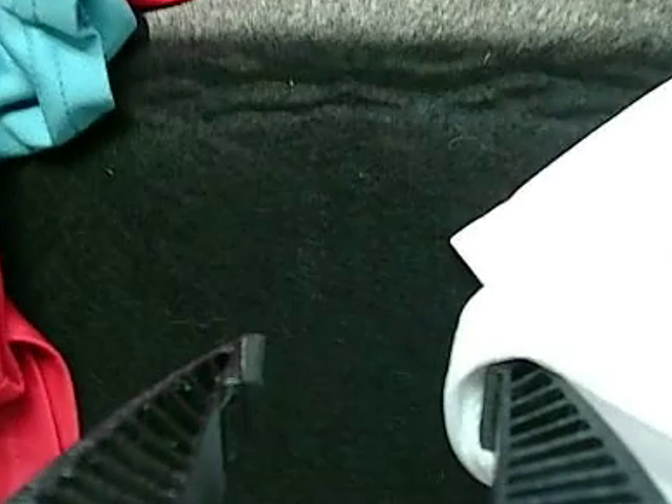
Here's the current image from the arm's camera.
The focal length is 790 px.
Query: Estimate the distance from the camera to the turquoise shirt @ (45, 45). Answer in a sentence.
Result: From the lens, the turquoise shirt @ (45, 45) is about 0.203 m away.
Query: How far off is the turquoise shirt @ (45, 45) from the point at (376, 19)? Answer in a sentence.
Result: The straight-line distance between the point at (376, 19) and the turquoise shirt @ (45, 45) is 0.086 m.
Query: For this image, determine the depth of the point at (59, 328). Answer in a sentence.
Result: The point at (59, 328) has a depth from the camera of 0.215 m.
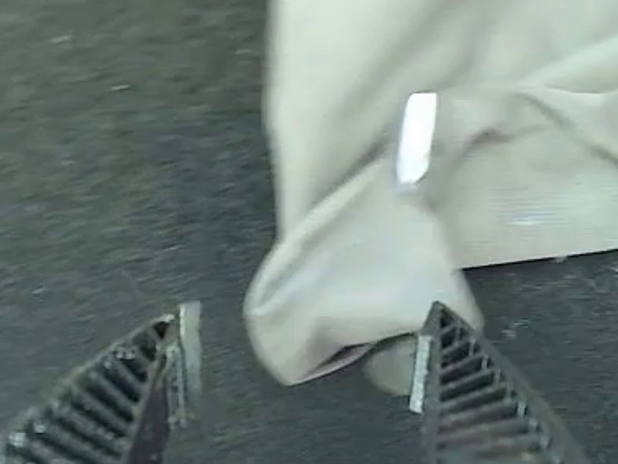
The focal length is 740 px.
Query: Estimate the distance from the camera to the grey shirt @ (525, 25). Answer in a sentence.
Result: From the lens, the grey shirt @ (525, 25) is about 0.173 m away.
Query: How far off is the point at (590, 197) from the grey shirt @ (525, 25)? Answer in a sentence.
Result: The straight-line distance between the grey shirt @ (525, 25) and the point at (590, 197) is 0.050 m.
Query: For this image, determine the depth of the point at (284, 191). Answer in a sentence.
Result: The point at (284, 191) has a depth from the camera of 0.195 m.
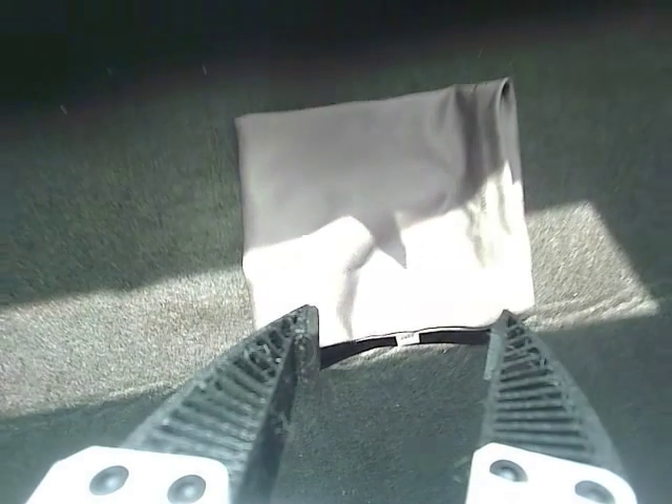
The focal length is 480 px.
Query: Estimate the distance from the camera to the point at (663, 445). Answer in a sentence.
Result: From the lens, the point at (663, 445) is about 0.304 m away.
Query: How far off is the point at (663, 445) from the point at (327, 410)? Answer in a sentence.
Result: The straight-line distance between the point at (327, 410) and the point at (663, 445) is 0.217 m.
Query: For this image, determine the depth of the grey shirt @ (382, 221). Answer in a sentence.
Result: The grey shirt @ (382, 221) has a depth from the camera of 0.312 m.
